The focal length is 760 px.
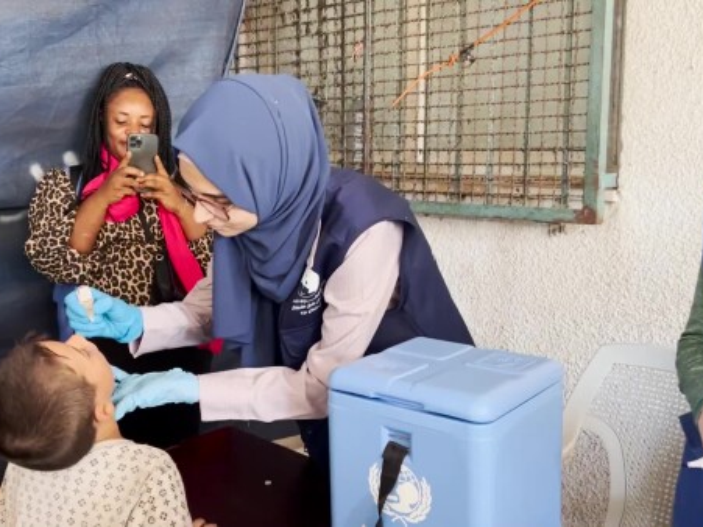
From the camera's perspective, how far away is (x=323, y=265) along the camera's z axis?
3.94ft

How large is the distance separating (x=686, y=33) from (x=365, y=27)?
2.78ft

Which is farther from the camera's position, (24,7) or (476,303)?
(476,303)

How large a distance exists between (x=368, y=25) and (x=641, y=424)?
128 centimetres

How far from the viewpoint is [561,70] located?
5.79 feet

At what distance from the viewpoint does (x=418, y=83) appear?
2041 millimetres

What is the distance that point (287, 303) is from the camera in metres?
1.26

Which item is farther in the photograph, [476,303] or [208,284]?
[476,303]

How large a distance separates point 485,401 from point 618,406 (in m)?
0.73

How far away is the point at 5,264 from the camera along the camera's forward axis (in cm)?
170

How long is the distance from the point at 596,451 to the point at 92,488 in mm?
890

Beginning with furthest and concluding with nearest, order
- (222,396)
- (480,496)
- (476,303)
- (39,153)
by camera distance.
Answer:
(476,303)
(39,153)
(222,396)
(480,496)

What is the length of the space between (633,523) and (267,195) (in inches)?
32.9

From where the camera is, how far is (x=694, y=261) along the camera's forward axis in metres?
1.61

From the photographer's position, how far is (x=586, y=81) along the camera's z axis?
5.60ft

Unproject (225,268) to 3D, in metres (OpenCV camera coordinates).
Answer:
(-0.22, 0.01, 1.31)

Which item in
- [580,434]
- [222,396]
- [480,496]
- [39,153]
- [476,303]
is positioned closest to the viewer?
[480,496]

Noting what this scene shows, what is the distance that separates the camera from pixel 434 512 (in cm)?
79

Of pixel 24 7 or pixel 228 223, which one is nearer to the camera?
pixel 228 223

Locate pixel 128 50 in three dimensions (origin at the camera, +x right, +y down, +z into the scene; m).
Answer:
(-0.53, -0.50, 1.78)

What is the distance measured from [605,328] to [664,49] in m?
0.62

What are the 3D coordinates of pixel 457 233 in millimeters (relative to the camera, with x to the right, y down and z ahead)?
(280, -81, 2022)

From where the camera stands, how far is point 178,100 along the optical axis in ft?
6.20
